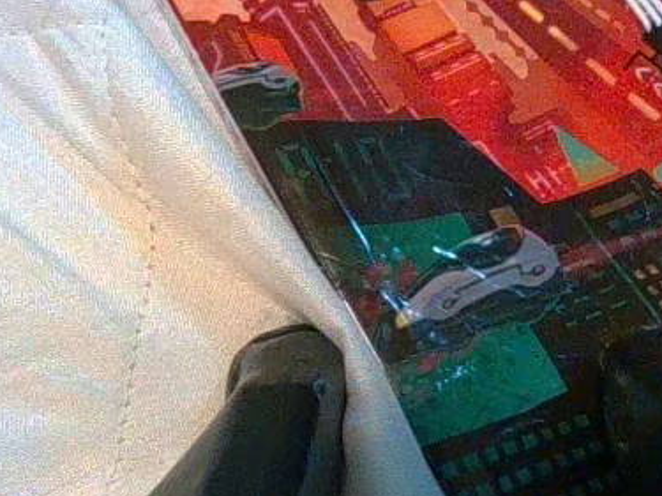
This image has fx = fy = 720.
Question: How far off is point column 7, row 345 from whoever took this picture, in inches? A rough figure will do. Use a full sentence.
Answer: The distance between the lens and point column 7, row 345 is 4 in.

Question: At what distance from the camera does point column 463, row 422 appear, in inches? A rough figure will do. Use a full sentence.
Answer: Relative to the camera, point column 463, row 422 sits at a depth of 4 in.

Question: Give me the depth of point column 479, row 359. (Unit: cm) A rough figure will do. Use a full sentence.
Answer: Looking through the camera, point column 479, row 359 is about 10 cm away.

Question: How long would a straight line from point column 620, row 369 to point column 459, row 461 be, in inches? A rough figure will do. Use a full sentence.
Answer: The Euclidean distance from point column 620, row 369 to point column 459, row 461 measures 1 in.

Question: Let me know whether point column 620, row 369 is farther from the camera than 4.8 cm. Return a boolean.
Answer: true

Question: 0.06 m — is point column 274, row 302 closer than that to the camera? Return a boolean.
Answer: false

